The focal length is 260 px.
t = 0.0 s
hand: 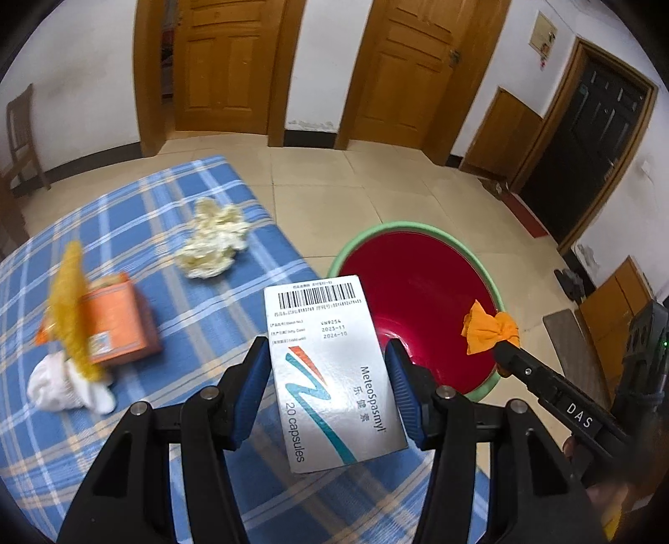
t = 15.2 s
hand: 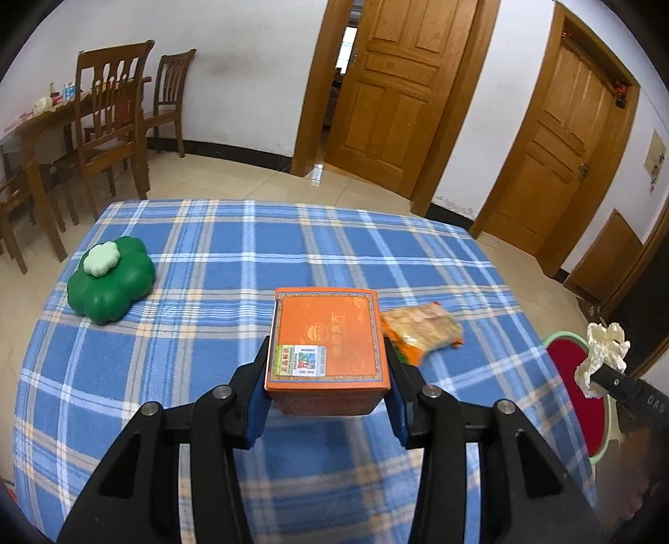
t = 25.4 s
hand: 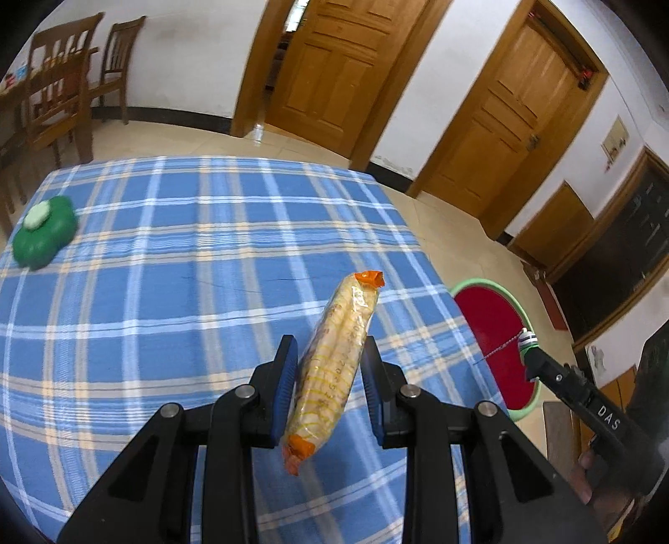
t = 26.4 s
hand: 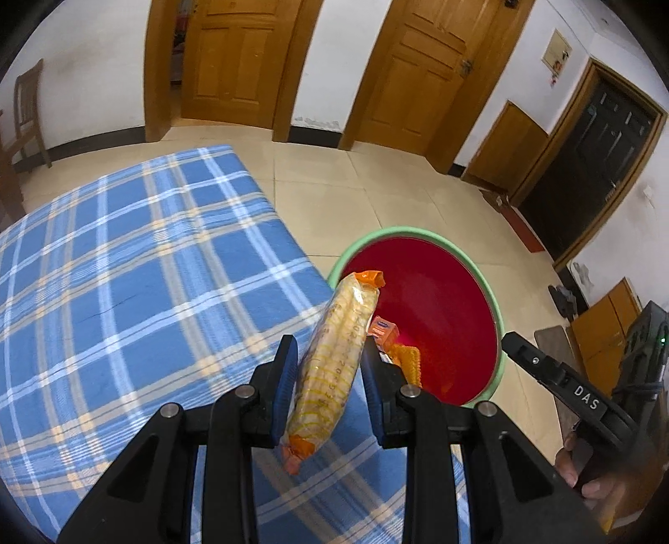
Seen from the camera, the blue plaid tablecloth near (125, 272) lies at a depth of 17 centimeters.
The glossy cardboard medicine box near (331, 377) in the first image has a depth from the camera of 10 centimeters.
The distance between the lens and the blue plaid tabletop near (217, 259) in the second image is 23 centimeters.
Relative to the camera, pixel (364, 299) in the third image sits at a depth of 12 centimeters.
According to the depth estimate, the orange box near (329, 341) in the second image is 9 centimeters from the camera.
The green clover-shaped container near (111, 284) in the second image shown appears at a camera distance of 15 centimeters.
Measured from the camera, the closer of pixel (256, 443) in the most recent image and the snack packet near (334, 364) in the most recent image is pixel (256, 443) in the most recent image.
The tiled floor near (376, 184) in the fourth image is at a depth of 147 centimeters.
